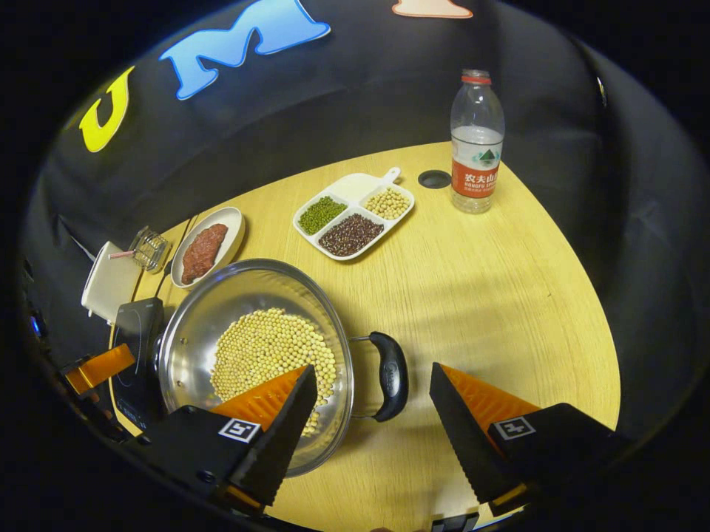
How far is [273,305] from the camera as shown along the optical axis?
296 millimetres

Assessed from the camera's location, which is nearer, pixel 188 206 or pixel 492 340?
pixel 492 340

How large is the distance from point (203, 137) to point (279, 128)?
0.194m

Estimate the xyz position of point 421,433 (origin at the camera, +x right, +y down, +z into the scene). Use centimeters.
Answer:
(5.9, 18.0, 16.5)

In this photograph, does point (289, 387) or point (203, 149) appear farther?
point (203, 149)

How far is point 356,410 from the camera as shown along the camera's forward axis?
0.652 ft

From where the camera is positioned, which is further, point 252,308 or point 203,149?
point 203,149

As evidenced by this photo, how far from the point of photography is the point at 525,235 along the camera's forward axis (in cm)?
25.4

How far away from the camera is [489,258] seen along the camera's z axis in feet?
0.835

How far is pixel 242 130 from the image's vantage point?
15.81 inches

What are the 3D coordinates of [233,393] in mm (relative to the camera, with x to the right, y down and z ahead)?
(-166, 188, 242)

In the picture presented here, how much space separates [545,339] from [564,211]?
1.981 feet

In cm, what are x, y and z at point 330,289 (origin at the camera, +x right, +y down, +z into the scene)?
(-3.1, 3.3, 29.9)

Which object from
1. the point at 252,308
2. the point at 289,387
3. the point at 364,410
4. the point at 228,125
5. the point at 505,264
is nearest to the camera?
the point at 289,387

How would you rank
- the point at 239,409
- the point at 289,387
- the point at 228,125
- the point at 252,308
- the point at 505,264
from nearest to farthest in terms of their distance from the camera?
1. the point at 239,409
2. the point at 289,387
3. the point at 505,264
4. the point at 252,308
5. the point at 228,125

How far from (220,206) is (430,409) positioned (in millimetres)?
666

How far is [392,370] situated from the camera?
161mm

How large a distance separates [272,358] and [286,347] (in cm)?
2.7

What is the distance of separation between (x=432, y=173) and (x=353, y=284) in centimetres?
27.5

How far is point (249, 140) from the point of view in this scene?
16.82 inches

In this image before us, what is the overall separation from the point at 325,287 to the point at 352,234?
0.297 ft

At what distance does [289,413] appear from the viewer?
0.086 m

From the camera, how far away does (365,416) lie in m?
0.192
